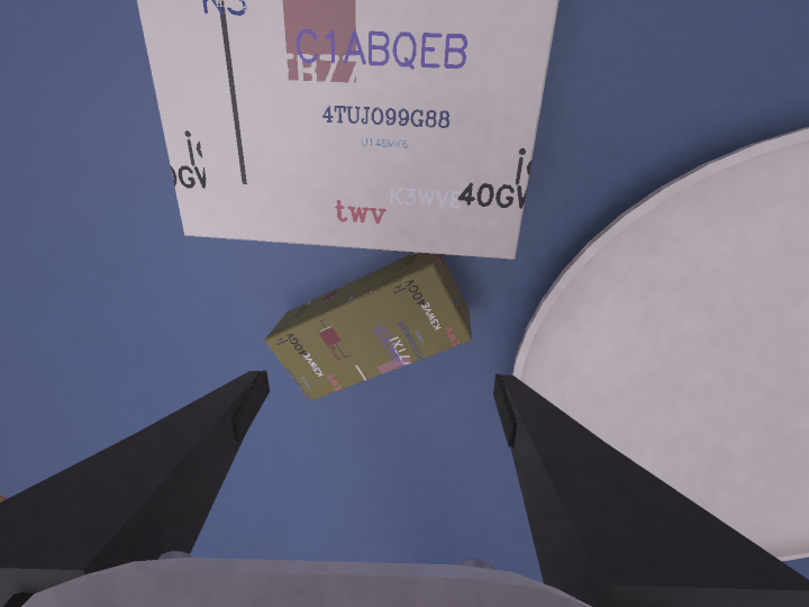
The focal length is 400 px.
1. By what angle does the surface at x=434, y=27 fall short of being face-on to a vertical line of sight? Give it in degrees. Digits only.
0
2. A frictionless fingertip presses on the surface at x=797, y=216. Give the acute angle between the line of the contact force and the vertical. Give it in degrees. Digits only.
0
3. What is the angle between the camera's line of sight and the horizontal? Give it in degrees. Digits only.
64
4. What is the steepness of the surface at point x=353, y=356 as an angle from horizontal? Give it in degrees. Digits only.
0
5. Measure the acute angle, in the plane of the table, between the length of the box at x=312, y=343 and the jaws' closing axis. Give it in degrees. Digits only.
27
